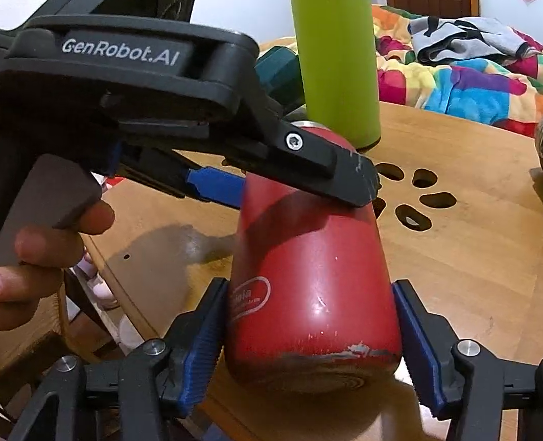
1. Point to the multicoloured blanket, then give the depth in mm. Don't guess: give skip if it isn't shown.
(x=468, y=83), 417 mm
